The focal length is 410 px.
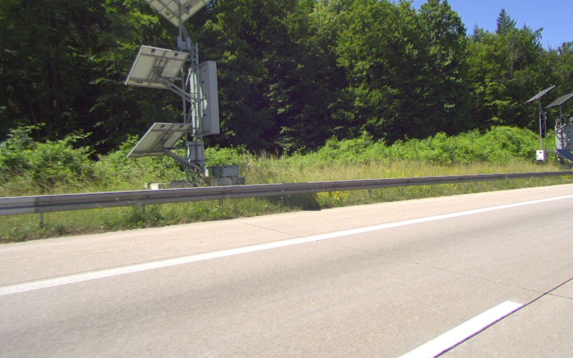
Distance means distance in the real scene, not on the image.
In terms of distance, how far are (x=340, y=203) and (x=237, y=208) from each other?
348 cm

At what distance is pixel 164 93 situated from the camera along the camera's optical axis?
930 inches

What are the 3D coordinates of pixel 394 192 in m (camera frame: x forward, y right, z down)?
(14.94, 3.94, 0.48)

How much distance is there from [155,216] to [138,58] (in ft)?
15.0

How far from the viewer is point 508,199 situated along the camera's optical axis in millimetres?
14491

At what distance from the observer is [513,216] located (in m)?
10.3

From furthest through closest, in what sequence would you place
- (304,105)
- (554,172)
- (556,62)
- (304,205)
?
(556,62)
(304,105)
(554,172)
(304,205)

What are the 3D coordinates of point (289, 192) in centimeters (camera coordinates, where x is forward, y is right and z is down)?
(1157, 8, 36)

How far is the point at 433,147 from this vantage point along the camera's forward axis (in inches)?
997

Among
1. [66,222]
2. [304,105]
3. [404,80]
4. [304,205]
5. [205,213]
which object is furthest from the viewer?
[404,80]

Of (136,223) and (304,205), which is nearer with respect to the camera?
(136,223)

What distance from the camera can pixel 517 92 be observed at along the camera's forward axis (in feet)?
210

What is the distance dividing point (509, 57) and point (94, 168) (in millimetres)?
75419

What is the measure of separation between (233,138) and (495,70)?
1971 inches

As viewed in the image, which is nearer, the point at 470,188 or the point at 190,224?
the point at 190,224

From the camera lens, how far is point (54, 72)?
39.8 meters

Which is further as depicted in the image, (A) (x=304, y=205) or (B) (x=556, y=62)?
(B) (x=556, y=62)

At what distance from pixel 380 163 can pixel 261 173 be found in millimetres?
5448

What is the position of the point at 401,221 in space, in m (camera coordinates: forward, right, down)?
(9.55, 2.68, 0.94)

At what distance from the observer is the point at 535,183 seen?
71.7 feet

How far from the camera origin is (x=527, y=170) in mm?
24221

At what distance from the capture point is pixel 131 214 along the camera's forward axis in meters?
8.92

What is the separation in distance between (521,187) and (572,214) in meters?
9.96
